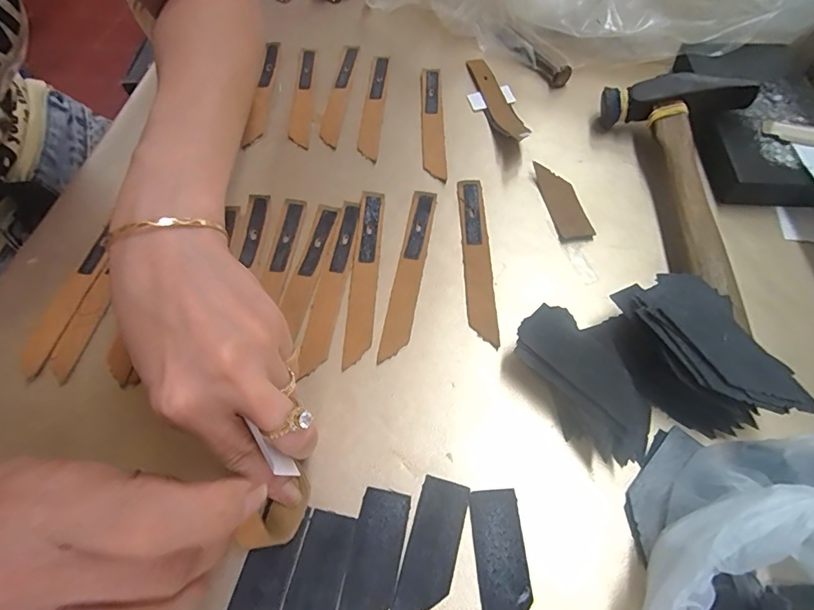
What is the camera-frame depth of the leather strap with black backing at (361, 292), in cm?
28.3
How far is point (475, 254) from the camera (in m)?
0.28
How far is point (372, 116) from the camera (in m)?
0.36
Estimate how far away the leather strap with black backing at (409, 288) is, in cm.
28.4
